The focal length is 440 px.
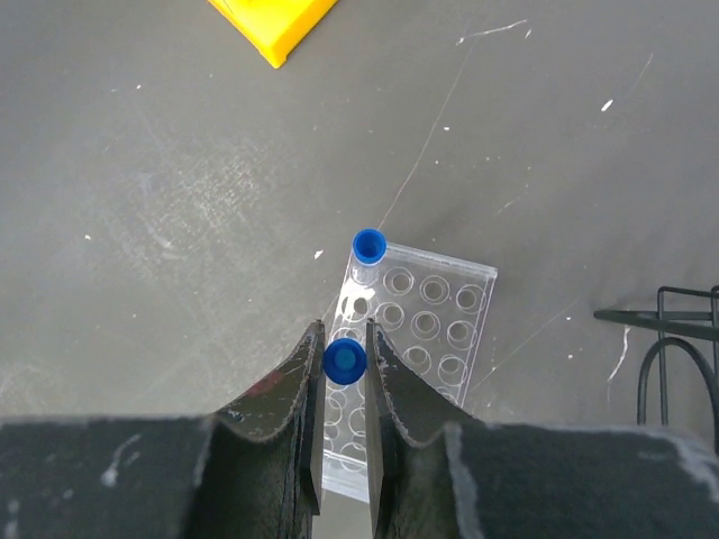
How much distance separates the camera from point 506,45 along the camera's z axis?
0.257m

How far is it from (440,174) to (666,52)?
14.1cm

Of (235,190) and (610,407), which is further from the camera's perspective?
(235,190)

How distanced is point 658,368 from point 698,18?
0.195 m

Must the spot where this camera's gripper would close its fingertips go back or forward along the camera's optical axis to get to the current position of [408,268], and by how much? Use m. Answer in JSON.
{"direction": "forward", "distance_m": 0.080}

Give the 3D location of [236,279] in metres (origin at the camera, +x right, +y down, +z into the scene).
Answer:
(-0.077, 0.004, 0.276)

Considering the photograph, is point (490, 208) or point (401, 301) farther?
point (490, 208)

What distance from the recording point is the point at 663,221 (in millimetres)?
240

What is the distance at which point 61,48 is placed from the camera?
0.991 feet

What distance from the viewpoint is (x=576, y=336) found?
24.5cm

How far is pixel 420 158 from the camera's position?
262 mm

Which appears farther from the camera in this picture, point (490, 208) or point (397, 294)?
point (490, 208)

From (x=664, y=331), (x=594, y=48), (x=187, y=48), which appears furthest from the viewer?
(x=187, y=48)

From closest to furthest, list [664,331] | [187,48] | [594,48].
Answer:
[664,331], [594,48], [187,48]

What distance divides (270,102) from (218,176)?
0.057 metres

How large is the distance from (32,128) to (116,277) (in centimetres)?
12.5

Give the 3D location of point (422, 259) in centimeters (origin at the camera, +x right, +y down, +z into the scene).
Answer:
(3.3, -0.7, 22.7)

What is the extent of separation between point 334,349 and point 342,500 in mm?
173

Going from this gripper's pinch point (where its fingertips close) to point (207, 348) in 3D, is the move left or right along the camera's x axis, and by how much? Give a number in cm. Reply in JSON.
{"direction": "left", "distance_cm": 9.3}

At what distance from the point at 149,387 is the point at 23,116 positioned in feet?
0.692

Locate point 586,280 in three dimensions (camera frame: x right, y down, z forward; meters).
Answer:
(0.127, 0.004, 0.245)

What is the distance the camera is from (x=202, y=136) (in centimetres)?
28.4

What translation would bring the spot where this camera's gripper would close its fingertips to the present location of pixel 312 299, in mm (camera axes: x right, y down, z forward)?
(-25, -4, 119)

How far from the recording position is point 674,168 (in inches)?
9.46

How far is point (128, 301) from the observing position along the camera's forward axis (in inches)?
11.31

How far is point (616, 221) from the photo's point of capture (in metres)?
0.244

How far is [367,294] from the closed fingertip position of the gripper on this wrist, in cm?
9.1
